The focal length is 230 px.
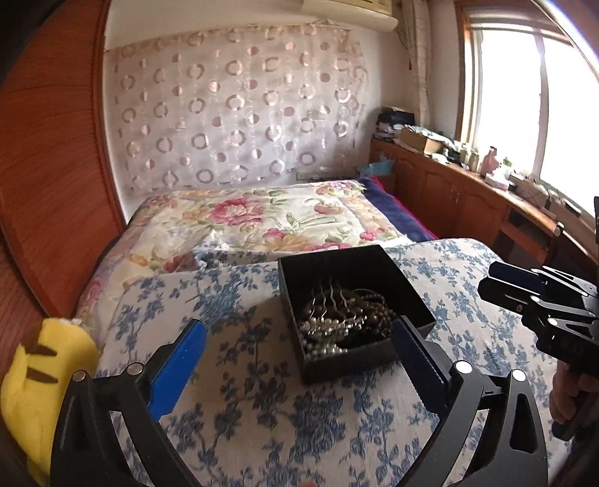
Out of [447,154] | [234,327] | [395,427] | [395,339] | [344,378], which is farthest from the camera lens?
[447,154]

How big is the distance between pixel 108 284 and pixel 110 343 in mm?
511

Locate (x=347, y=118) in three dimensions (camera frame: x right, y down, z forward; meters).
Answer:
(0.446, -1.252, 1.826)

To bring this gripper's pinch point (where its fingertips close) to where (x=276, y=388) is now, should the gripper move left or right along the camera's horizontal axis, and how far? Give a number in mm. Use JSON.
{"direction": "left", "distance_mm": 21}

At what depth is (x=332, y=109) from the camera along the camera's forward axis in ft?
5.764

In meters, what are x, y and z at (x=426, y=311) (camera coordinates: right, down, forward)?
(0.121, 0.054, 0.192)

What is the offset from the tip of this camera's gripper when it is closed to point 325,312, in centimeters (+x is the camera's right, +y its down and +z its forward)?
(2.7, 2.5, 10.2)

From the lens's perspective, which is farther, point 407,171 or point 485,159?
point 407,171

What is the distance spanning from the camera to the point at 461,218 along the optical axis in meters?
1.221

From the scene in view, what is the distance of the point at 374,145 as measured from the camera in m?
1.996

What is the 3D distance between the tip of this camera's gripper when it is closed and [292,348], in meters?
0.111

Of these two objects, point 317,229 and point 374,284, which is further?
point 317,229

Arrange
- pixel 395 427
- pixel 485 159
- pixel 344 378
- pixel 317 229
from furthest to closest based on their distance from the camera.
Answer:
pixel 485 159 → pixel 317 229 → pixel 344 378 → pixel 395 427

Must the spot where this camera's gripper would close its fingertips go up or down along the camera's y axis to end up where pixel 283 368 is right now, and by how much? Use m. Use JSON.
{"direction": "down", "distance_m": 0.075}

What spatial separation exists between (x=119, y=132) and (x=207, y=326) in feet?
7.095

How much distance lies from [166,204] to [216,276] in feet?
3.430

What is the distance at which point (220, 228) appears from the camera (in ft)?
3.190

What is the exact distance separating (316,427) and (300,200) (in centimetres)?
113.3

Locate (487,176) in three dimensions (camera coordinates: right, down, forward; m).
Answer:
(1.155, -0.481, 1.002)

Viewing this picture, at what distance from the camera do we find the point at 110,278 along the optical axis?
0.564 meters

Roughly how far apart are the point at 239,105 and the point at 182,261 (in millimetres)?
1514

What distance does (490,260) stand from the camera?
343 mm

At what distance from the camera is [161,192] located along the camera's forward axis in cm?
179.4

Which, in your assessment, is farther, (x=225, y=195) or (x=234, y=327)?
(x=225, y=195)

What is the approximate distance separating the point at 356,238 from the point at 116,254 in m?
0.961

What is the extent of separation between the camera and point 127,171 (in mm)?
1562

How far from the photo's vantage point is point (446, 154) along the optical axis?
1401 mm
